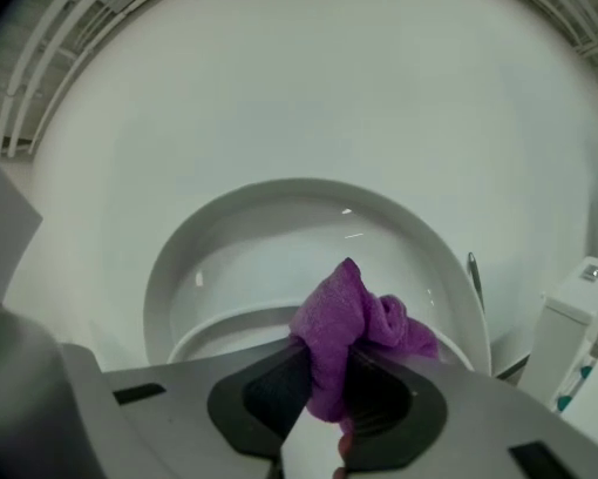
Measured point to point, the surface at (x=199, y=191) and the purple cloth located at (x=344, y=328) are 539mm apart.
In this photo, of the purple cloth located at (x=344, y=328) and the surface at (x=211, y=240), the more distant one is the surface at (x=211, y=240).
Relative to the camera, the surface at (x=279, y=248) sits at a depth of 172mm.
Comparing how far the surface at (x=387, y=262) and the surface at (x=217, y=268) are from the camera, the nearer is the surface at (x=387, y=262).
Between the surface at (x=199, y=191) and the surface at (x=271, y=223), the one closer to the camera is the surface at (x=271, y=223).
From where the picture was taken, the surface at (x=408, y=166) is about 390mm away.
